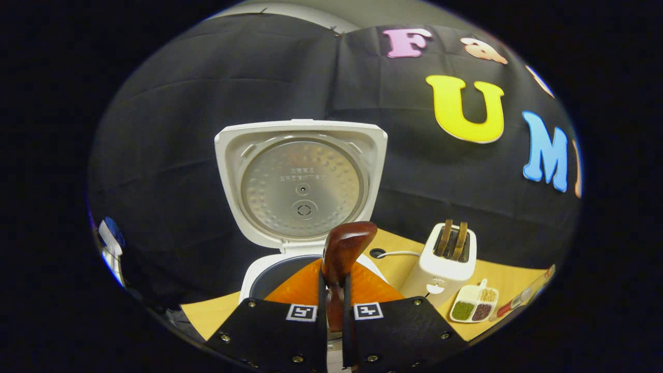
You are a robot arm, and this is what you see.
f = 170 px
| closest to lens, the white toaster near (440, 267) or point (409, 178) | white toaster near (440, 267) |
